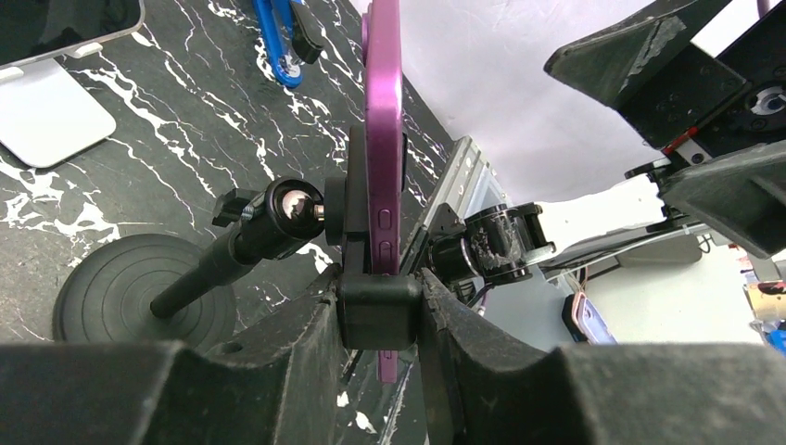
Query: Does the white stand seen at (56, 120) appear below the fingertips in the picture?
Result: no
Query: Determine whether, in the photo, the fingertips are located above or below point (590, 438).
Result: above
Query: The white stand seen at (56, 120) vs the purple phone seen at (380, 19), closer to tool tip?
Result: the purple phone
